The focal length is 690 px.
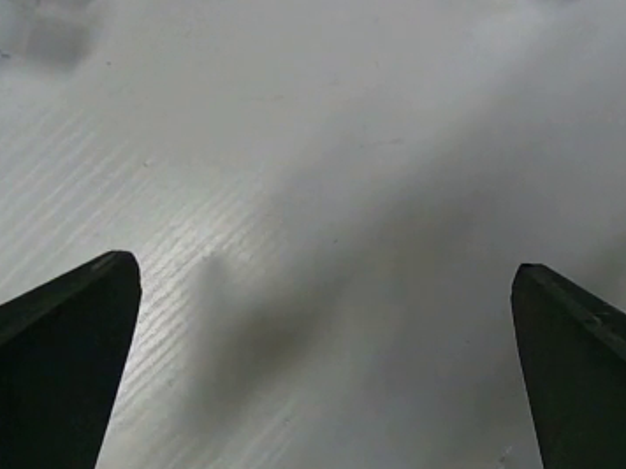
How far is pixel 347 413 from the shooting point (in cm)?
22.0

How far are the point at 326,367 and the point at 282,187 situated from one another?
59mm

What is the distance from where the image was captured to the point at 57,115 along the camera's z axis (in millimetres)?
223

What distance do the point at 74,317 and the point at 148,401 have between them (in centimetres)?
10.6

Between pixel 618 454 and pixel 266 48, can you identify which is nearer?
pixel 618 454

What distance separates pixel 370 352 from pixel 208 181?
75mm

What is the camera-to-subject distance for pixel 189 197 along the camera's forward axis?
8.76 inches

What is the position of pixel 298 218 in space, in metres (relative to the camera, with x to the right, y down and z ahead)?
(-0.005, -0.005, 0.222)

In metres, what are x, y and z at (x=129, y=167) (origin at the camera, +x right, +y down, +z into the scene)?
(-0.058, -0.022, 0.223)

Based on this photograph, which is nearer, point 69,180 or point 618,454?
point 618,454

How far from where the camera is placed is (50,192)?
22.2 centimetres

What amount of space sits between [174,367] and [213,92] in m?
0.088

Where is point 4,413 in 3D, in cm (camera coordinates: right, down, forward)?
(-4.3, 2.5, 9.9)

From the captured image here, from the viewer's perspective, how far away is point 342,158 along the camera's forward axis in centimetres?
22.3

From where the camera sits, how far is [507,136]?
224 millimetres

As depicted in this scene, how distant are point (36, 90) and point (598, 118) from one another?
0.185 meters

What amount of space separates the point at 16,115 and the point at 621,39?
20.1 cm

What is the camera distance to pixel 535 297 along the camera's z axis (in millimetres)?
131

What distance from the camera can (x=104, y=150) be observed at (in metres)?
0.223

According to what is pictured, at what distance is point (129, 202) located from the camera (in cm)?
22.2

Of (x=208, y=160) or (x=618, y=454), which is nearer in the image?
(x=618, y=454)
